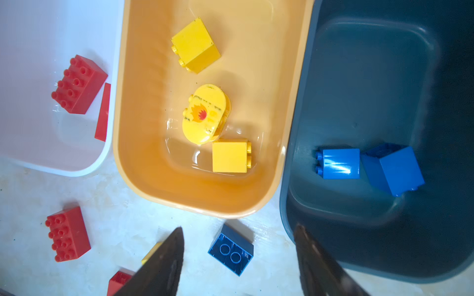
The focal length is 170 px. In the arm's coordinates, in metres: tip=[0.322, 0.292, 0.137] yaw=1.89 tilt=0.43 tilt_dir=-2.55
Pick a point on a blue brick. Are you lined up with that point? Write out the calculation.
Blue brick: at (339, 161)
Where the gripper would land: (248, 183)
Error right in the picture ≈ 0.102 m
Error up in the picture ≈ 0.024 m
Picture right, in the arm's axes = (cos(yaw), sin(yaw)) = (cos(1.89), sin(1.89)) = (-0.314, 0.949)
Picture up, in the arm's axes = (-sin(yaw), cos(yaw)) = (-0.949, -0.314)
Move = error right · picture right + error up · picture up = 0.102 · (-0.314, 0.949) + 0.024 · (-0.949, -0.314) = (-0.055, 0.089) m
New position = tip + move = (0.322, 0.292) + (-0.055, 0.089) = (0.267, 0.381) m
Length of the move = √((-0.055)² + 0.089²) = 0.105 m
Lined up (within 0.02 m)? 0.105 ≥ 0.02, so no
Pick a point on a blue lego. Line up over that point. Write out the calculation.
Blue lego: at (231, 249)
Where the gripper would land: (248, 183)
Error right in the picture ≈ -0.022 m
Error up in the picture ≈ -0.079 m
Picture right, in the arm's axes = (cos(yaw), sin(yaw)) = (cos(1.89), sin(1.89)) = (-0.314, 0.949)
Picture up, in the arm's axes = (-sin(yaw), cos(yaw)) = (-0.949, -0.314)
Move = error right · picture right + error up · picture up = -0.022 · (-0.314, 0.949) + (-0.079) · (-0.949, -0.314) = (0.082, 0.004) m
New position = tip + move = (0.322, 0.292) + (0.082, 0.004) = (0.404, 0.296) m
Length of the move = √(0.082² + 0.004²) = 0.082 m
Lined up before moving (within 0.02 m)? 0.082 ≥ 0.02, so no
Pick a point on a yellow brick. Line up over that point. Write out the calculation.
Yellow brick: at (195, 47)
Where the gripper would land: (248, 183)
Error right in the picture ≈ -0.056 m
Error up in the picture ≈ 0.141 m
Picture right, in the arm's axes = (cos(yaw), sin(yaw)) = (cos(1.89), sin(1.89)) = (-0.314, 0.949)
Picture up, in the arm's axes = (-sin(yaw), cos(yaw)) = (-0.949, -0.314)
Move = error right · picture right + error up · picture up = -0.056 · (-0.314, 0.949) + 0.141 · (-0.949, -0.314) = (-0.116, -0.097) m
New position = tip + move = (0.322, 0.292) + (-0.116, -0.097) = (0.206, 0.195) m
Length of the move = √((-0.116)² + (-0.097)²) = 0.151 m
Lined up before moving (within 0.02 m)? 0.151 ≥ 0.02, so no
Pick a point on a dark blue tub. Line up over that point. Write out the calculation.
Dark blue tub: at (387, 81)
Where the gripper would land: (248, 183)
Error right in the picture ≈ 0.158 m
Error up in the picture ≈ 0.109 m
Picture right, in the arm's axes = (cos(yaw), sin(yaw)) = (cos(1.89), sin(1.89)) = (-0.314, 0.949)
Picture up, in the arm's axes = (-sin(yaw), cos(yaw)) = (-0.949, -0.314)
Move = error right · picture right + error up · picture up = 0.158 · (-0.314, 0.949) + 0.109 · (-0.949, -0.314) = (-0.153, 0.116) m
New position = tip + move = (0.322, 0.292) + (-0.153, 0.116) = (0.169, 0.408) m
Length of the move = √((-0.153)² + 0.116²) = 0.192 m
Lined up before moving (within 0.02 m)? 0.192 ≥ 0.02, so no
